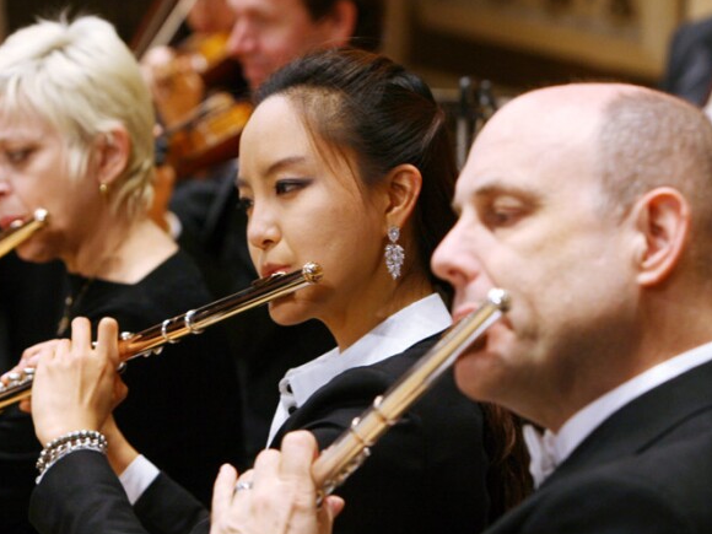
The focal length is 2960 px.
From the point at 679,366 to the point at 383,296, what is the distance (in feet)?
3.37

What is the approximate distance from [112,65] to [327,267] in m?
1.25

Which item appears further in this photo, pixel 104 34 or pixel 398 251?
pixel 104 34

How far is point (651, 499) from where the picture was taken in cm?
220

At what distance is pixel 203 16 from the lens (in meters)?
8.32

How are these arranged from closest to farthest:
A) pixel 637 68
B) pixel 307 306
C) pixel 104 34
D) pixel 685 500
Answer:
1. pixel 685 500
2. pixel 307 306
3. pixel 104 34
4. pixel 637 68

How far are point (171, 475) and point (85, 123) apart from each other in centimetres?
66

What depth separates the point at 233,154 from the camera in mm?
6824

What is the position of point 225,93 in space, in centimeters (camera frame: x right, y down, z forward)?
(-31, -41, 707)

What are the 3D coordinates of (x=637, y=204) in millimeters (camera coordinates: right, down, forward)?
(232, -52, 2440)

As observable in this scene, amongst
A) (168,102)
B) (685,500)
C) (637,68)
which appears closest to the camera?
(685,500)

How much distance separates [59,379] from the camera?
11.5 feet

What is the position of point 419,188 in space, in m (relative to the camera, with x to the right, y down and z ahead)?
(0.07, -0.09, 3.46)

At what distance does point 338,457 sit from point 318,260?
0.80 m

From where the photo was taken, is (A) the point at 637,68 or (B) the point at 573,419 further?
(A) the point at 637,68

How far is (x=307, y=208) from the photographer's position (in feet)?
11.2

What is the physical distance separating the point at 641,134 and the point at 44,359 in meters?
1.24

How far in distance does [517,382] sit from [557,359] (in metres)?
0.06

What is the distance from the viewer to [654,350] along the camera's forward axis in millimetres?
2464

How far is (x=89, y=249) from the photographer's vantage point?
447 cm

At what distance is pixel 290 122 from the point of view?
11.4ft

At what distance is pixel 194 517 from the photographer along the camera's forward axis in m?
3.61

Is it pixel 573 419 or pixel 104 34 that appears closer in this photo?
pixel 573 419
